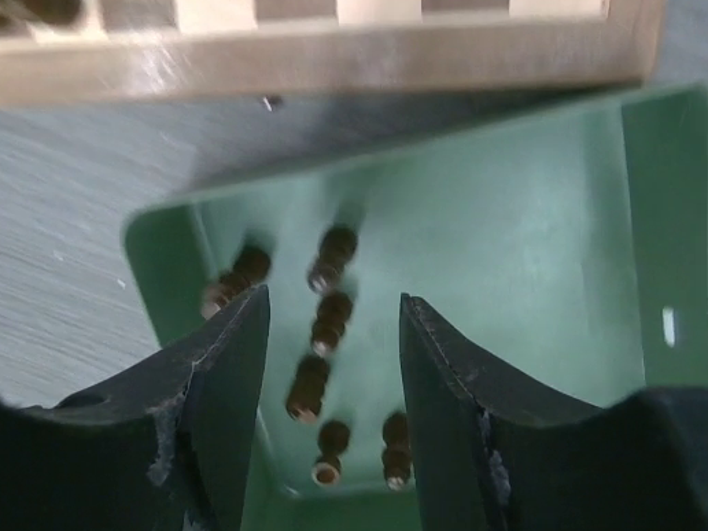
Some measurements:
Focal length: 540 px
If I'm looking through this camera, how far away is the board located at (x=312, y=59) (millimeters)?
The depth of the board located at (x=312, y=59) is 197 millimeters.
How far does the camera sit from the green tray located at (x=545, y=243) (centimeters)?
The green tray located at (x=545, y=243) is at a depth of 23.6 centimeters.
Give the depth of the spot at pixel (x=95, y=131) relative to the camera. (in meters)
The depth of the spot at pixel (x=95, y=131) is 0.240 meters.
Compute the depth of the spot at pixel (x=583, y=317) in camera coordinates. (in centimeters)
The depth of the spot at pixel (x=583, y=317) is 24.6 centimeters.
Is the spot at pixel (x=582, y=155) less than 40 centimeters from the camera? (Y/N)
Y
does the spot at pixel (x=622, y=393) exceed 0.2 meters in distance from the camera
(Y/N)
Y
